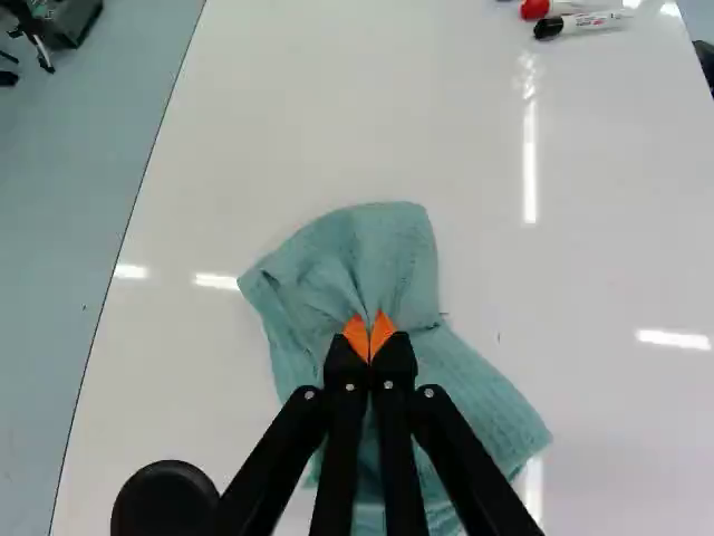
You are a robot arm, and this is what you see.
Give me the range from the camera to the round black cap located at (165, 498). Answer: Approximately 19.2 cm
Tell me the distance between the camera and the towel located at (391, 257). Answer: Approximately 21.0 cm
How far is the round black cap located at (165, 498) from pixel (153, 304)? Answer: Approximately 15.1 cm
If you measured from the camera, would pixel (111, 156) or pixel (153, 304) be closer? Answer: Pixel (153, 304)
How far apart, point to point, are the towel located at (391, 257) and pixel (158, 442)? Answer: Approximately 23.1 cm
